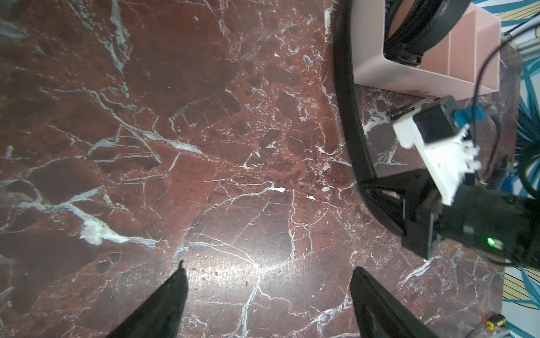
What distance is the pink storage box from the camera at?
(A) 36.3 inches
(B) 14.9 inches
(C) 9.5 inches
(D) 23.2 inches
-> (C) 9.5 inches
